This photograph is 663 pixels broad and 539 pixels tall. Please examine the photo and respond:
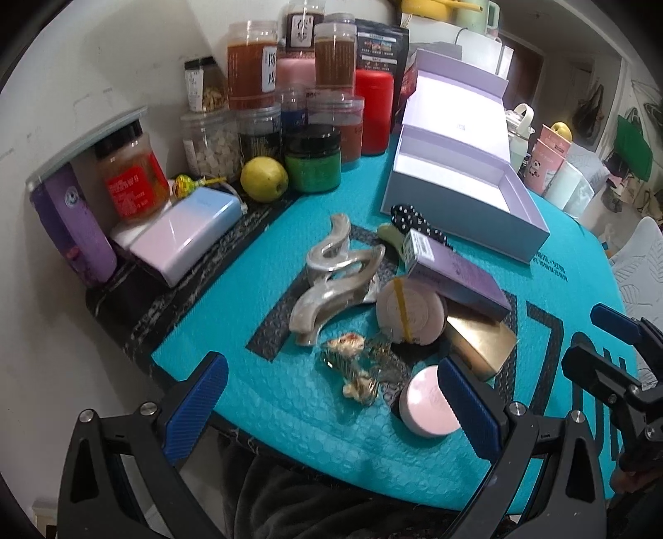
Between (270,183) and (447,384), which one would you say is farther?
(270,183)

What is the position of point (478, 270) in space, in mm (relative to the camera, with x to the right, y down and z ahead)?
(121, -8, 181)

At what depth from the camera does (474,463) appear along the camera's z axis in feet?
0.419

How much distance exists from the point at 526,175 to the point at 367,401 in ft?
2.131

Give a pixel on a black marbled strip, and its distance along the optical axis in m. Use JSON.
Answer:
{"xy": [199, 282], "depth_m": 0.216}

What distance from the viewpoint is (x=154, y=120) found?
8.47 inches

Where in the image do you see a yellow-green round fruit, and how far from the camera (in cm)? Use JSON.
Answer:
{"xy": [264, 178], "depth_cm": 26.3}

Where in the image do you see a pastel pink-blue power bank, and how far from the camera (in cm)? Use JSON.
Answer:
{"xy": [186, 234], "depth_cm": 21.3}

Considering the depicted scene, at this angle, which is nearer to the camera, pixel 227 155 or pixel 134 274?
pixel 134 274

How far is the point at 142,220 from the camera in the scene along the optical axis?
218mm

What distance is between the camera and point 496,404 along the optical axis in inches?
2.59

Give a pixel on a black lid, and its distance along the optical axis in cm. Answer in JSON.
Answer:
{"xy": [313, 140], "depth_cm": 25.7}

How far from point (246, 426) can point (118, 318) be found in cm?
16.7

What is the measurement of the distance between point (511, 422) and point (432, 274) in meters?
0.106

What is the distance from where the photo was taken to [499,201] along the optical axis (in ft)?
1.175

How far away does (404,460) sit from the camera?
0.133 metres

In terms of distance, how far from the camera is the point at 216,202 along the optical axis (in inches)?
9.60

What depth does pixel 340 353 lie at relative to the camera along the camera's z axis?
0.155 metres

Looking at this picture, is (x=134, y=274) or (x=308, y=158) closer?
(x=134, y=274)

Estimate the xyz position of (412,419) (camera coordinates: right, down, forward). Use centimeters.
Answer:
(5.1, 8.7, 13.6)

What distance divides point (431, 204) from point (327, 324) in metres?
0.183
